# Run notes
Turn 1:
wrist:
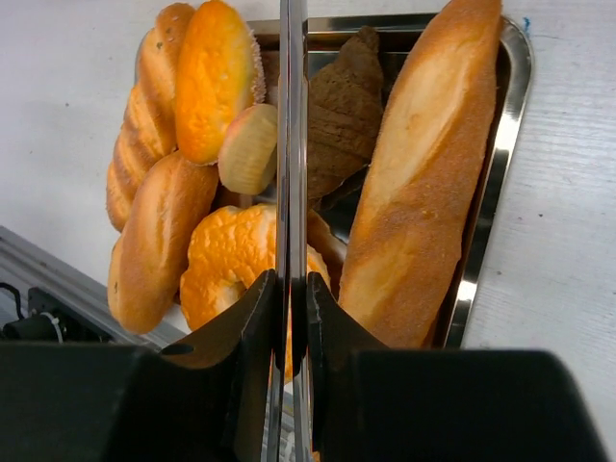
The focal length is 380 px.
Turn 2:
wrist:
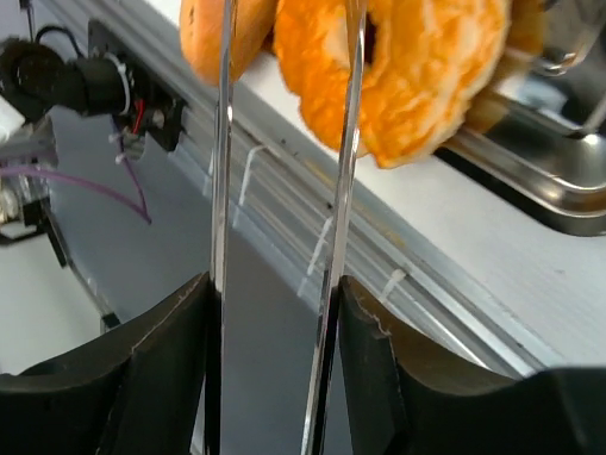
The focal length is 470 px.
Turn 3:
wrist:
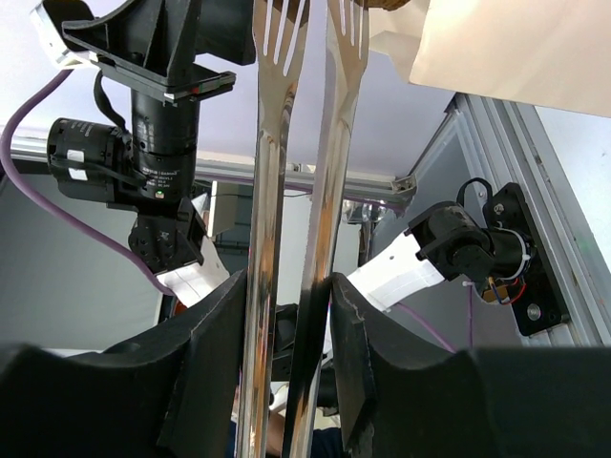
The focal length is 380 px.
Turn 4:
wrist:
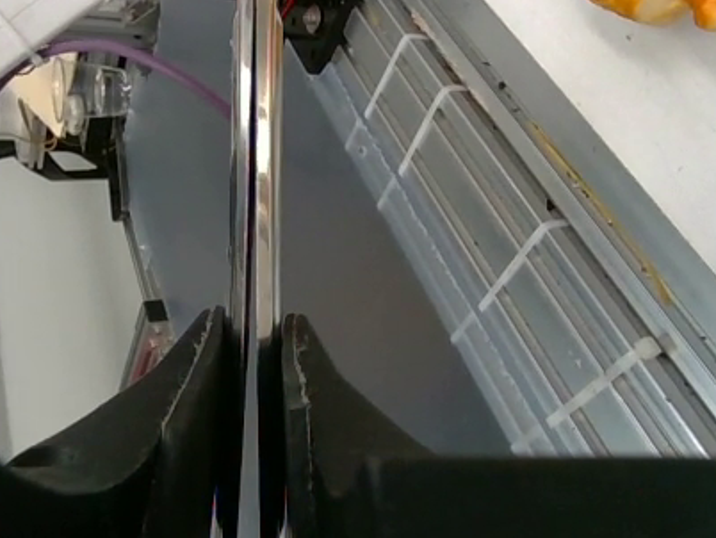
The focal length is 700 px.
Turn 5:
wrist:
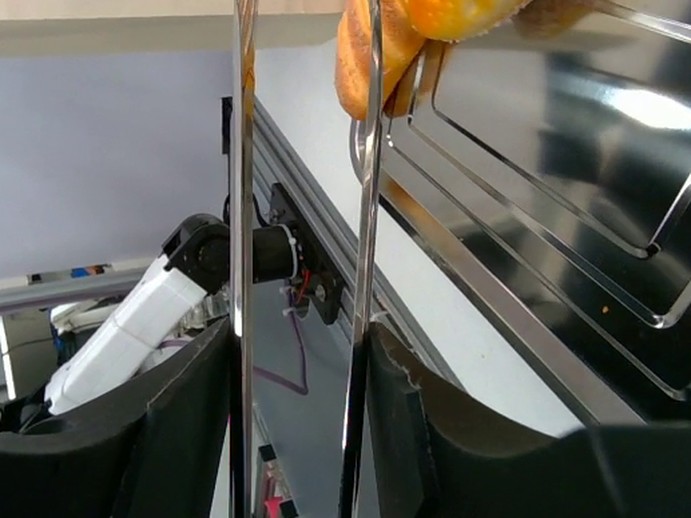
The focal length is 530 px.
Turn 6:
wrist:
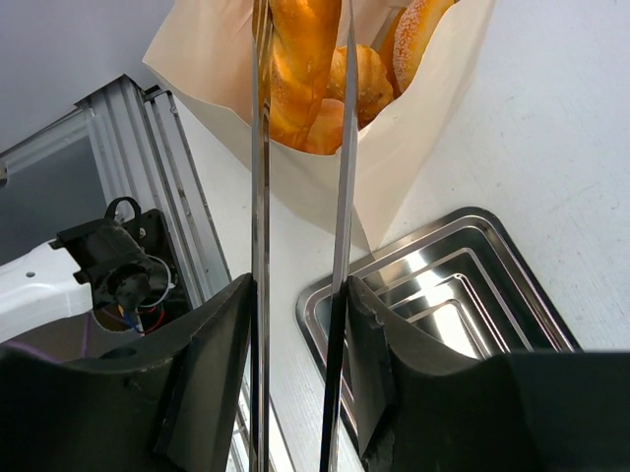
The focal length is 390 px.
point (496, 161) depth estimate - 45.4 cm
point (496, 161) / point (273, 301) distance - 31.7 cm
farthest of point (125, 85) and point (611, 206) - point (125, 85)
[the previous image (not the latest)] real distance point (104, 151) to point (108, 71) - 12.2 cm
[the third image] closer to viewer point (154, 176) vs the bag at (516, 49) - the bag at (516, 49)
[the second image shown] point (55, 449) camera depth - 5.6 cm
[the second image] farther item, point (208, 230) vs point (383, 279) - point (208, 230)
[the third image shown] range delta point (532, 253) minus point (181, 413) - 39.9 cm
